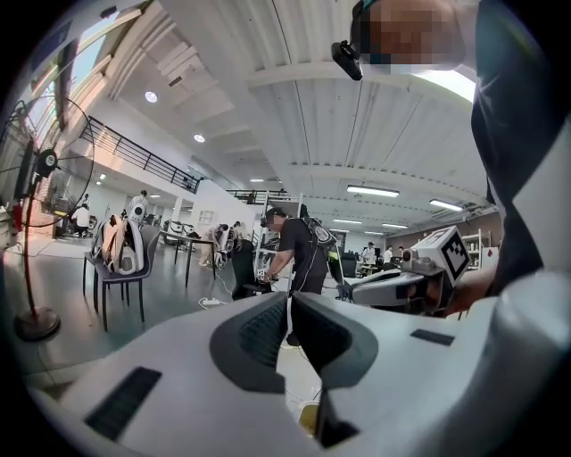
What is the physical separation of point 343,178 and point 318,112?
175.8 cm

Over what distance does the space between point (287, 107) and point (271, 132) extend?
1.514 ft

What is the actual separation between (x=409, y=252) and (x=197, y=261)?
13.013ft

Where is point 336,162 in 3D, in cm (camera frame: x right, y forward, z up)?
(97.0, 248.2, 128.8)

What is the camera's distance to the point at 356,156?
214.7 centimetres

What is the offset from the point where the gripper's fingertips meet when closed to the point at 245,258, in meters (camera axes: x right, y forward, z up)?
(-0.550, 1.528, -0.349)

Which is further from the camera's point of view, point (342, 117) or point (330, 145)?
point (330, 145)

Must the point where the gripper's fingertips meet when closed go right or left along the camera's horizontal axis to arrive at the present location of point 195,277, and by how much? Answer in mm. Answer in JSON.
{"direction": "left", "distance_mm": 1662}

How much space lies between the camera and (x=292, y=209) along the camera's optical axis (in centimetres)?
239.4

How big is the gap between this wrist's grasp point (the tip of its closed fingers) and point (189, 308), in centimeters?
167.1

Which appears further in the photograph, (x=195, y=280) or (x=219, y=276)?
(x=219, y=276)

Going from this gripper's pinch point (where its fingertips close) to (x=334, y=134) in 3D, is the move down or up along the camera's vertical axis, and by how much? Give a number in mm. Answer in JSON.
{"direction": "up", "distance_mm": 1476}

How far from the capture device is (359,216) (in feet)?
16.023

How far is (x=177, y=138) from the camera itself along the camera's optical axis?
4026 millimetres

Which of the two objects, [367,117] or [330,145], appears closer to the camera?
[367,117]

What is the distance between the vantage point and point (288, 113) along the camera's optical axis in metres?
1.548

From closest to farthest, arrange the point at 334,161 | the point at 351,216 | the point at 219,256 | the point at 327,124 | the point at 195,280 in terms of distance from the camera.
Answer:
the point at 327,124
the point at 195,280
the point at 334,161
the point at 219,256
the point at 351,216

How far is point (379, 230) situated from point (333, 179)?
3.392 meters

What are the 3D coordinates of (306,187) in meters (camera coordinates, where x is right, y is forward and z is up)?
(0.515, 3.780, 1.122)

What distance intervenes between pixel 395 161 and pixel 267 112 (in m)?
2.315

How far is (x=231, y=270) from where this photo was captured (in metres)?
3.082

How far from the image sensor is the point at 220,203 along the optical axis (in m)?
5.390

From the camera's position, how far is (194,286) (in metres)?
1.680

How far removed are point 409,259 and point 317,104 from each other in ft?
6.501

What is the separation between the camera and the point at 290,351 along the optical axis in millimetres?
1139

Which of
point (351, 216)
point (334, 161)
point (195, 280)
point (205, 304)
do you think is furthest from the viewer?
point (351, 216)

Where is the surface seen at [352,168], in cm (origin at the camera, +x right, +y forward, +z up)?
(132.3, 249.8, 120.7)
